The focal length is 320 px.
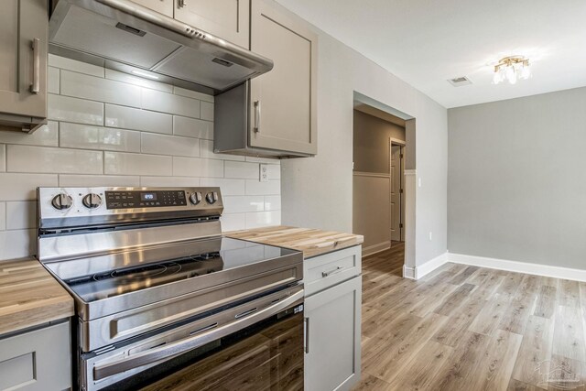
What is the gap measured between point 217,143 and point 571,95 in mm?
4578

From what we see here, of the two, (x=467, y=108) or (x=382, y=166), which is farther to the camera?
(x=382, y=166)

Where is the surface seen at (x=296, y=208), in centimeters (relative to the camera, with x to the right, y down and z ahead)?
(2, 9, 224)

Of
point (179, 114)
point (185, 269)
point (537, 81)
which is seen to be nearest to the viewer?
point (185, 269)

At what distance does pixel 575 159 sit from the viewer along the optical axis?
3.95 m

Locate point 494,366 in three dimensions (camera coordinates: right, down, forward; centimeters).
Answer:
(132, 112, 208)

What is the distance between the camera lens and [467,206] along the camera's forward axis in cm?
477

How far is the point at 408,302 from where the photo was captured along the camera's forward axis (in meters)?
3.20

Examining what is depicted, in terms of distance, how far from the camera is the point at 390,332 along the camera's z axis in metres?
2.54

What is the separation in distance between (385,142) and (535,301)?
132 inches

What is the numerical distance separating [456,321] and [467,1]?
2.49m

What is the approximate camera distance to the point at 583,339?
244 cm

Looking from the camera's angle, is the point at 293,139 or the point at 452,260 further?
the point at 452,260

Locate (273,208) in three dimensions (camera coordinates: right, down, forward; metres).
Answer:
(-0.13, 0.08, 2.08)

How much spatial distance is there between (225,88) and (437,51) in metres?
2.17

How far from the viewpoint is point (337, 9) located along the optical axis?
2172 millimetres

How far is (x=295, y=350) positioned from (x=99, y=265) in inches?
32.7

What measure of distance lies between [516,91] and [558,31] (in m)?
1.75

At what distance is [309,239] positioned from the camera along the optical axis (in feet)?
5.36

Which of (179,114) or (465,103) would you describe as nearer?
(179,114)

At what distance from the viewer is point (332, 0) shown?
2.07m

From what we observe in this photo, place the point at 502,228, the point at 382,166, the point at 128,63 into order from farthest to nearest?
1. the point at 382,166
2. the point at 502,228
3. the point at 128,63

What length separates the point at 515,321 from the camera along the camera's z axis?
9.06 feet
